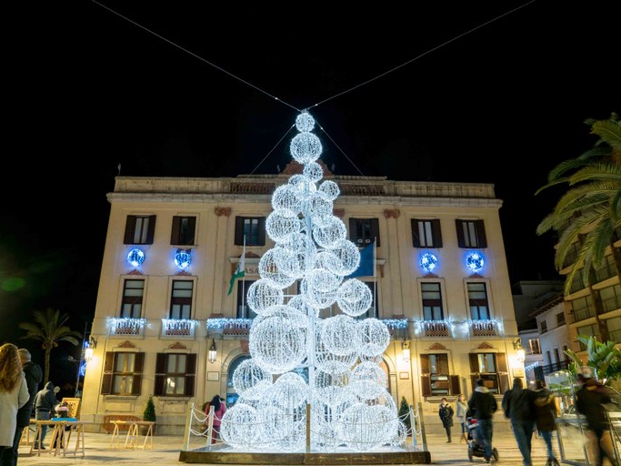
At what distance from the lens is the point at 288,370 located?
397 inches

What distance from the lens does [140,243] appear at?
22459 mm

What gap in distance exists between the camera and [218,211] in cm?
2303

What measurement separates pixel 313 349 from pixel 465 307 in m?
14.3

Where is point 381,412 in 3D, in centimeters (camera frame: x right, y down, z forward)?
(137, 347, 904)

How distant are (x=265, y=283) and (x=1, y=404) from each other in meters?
6.53

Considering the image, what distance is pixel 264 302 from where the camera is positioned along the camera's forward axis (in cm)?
1043

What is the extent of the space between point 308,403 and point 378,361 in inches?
149

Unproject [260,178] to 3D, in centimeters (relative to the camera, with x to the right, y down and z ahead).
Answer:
(-255, -275, 2372)

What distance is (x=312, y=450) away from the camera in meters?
8.76

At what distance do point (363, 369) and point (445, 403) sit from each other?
791cm

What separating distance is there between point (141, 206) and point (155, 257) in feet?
9.32

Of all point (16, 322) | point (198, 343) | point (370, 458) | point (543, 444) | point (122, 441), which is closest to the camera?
point (370, 458)

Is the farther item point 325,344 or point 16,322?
point 16,322

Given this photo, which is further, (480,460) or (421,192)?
(421,192)

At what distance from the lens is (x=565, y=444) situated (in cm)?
1048

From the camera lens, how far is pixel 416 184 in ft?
79.9

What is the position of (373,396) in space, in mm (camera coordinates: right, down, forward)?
(1243, 3240, 9285)

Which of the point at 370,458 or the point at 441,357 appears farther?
the point at 441,357

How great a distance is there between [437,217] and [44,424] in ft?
62.7

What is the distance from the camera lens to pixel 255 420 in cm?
894

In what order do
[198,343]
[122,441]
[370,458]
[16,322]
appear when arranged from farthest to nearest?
[16,322] > [198,343] > [122,441] > [370,458]

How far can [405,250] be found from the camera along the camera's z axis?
23.0 m
